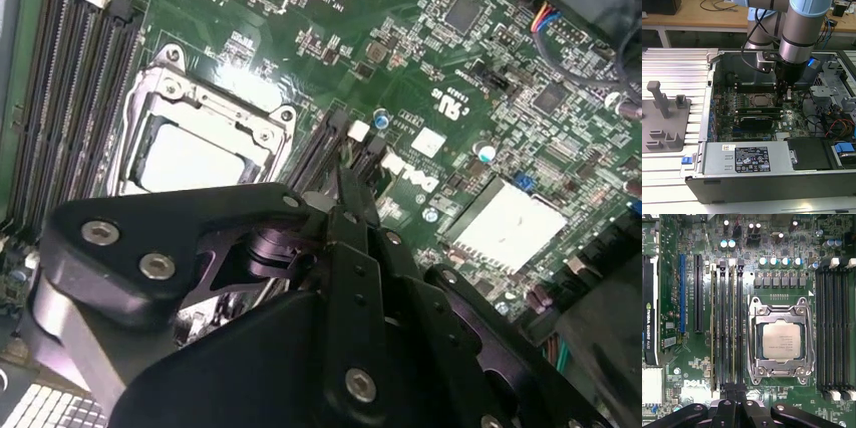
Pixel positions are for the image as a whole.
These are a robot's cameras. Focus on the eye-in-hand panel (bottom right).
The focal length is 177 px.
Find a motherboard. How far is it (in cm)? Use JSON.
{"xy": [693, 361], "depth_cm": 20.8}
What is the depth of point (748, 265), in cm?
21.0
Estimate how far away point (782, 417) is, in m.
0.102
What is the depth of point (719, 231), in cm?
21.1
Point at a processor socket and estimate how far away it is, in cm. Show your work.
Location: (781, 341)
Opposite edges: (781, 305), (781, 376)
Size in the image = 376 - 305 = 71 px
Real size ≈ 8.2 cm
Distance = focal length · real size / size in the image = 177 · 8.2 / 71 = 20.4 cm
